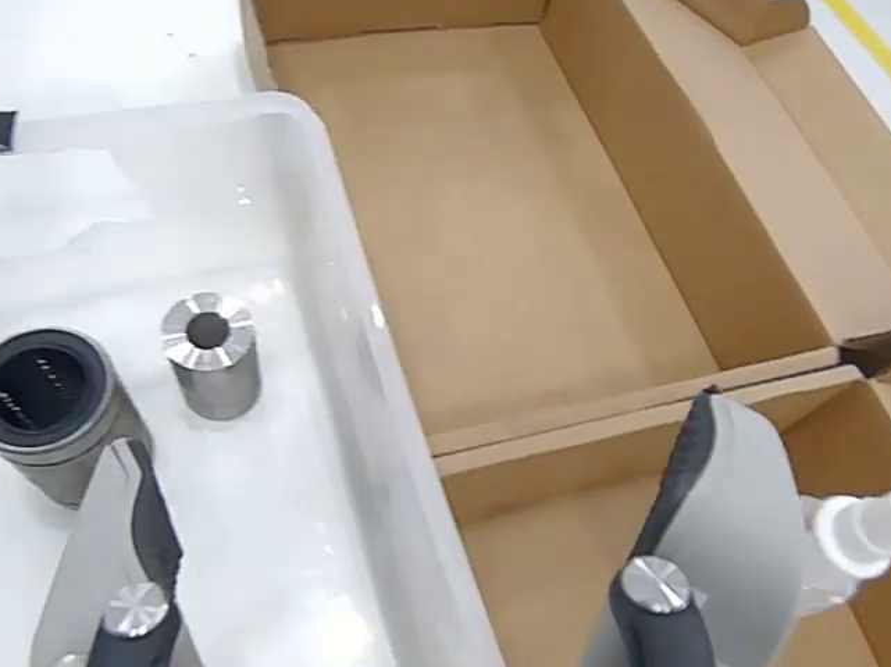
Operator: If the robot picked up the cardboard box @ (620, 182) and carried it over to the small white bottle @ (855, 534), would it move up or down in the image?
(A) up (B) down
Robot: (B) down
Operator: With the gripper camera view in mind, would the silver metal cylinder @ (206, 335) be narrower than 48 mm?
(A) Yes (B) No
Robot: (A) Yes
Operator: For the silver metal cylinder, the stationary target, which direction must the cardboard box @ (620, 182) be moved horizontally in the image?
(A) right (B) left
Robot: (B) left
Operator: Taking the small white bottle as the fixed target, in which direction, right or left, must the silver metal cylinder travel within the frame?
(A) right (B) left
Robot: (A) right
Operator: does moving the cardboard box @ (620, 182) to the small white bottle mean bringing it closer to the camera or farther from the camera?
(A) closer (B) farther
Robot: (A) closer
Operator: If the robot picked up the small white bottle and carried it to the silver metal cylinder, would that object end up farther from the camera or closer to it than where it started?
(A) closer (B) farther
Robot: (B) farther
